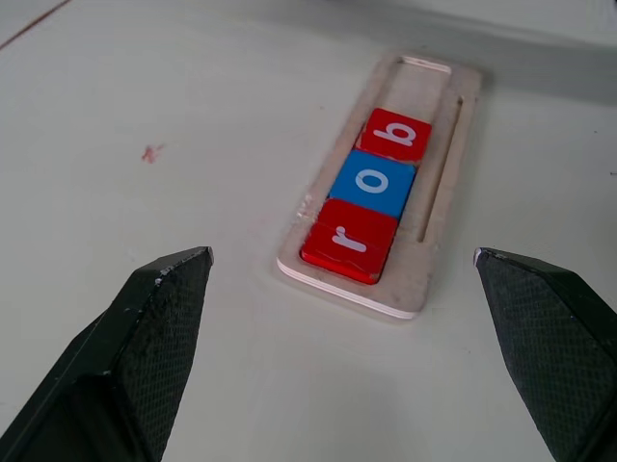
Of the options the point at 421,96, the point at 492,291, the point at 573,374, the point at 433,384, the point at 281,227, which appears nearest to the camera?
the point at 573,374

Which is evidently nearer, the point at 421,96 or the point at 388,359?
the point at 388,359

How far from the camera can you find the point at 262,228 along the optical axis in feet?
0.516

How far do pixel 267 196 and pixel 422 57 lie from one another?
138 mm

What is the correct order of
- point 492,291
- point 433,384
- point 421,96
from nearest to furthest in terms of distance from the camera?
1. point 492,291
2. point 433,384
3. point 421,96

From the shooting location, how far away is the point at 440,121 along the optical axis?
0.197m

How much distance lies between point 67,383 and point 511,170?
0.193 metres

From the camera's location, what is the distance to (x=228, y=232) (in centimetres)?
15.6

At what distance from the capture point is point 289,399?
0.405ft

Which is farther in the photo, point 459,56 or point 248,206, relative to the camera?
point 459,56

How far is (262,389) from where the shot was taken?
0.405 ft

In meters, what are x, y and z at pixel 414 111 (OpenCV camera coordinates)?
(0.055, -0.064, 0.200)

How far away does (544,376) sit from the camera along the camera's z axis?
2.92 inches

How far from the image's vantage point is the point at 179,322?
0.079 metres

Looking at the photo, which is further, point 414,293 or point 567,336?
point 414,293

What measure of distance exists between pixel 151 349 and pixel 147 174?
0.403 feet

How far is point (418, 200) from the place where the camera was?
16.7cm

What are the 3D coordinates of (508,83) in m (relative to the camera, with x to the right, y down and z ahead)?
(0.118, -0.088, 0.223)

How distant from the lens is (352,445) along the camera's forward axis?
0.118m

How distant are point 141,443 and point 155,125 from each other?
16.0 centimetres

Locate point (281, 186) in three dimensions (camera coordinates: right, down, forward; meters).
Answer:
(-0.012, -0.021, 0.169)

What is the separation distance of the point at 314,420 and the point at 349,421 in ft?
0.037

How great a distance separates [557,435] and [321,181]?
123 mm
